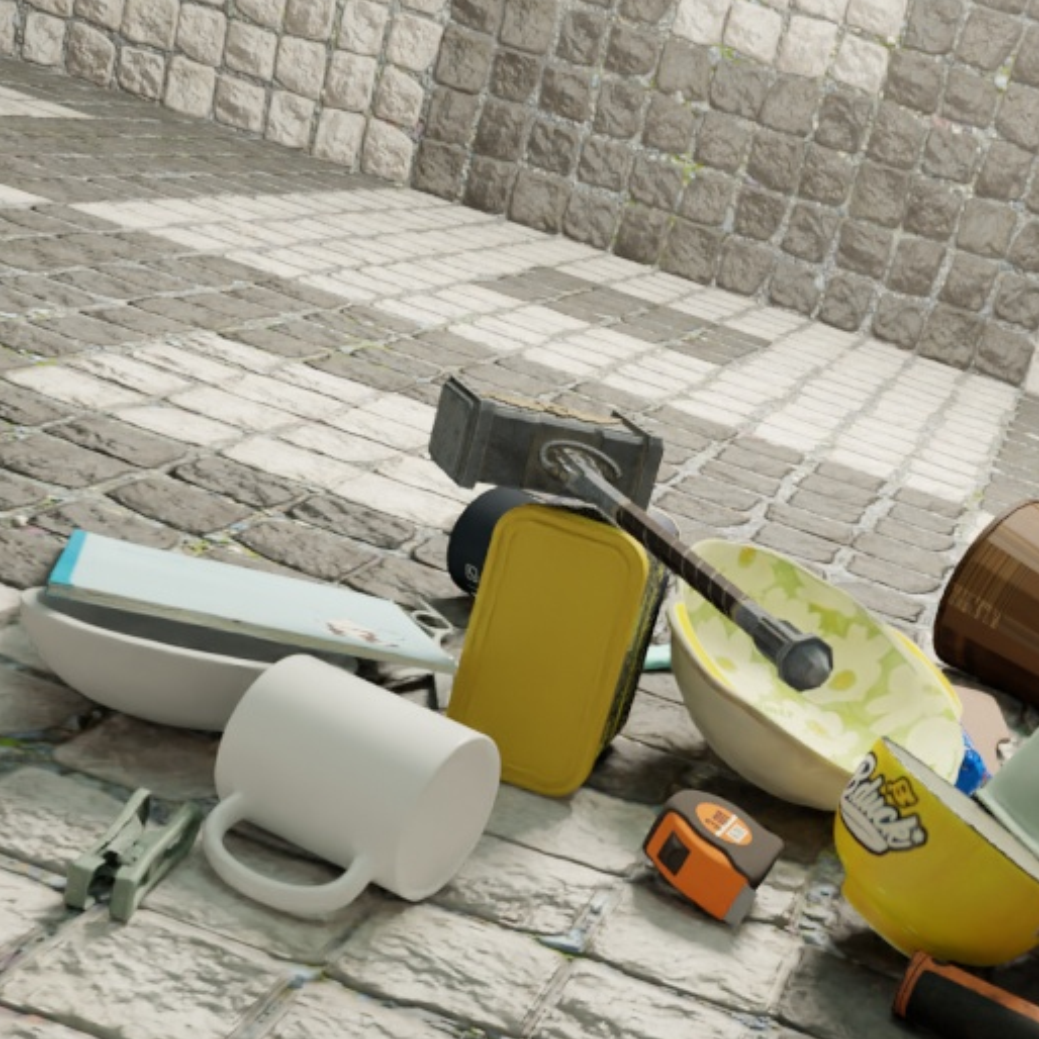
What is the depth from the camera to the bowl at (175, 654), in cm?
84.7
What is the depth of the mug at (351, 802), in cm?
76.0
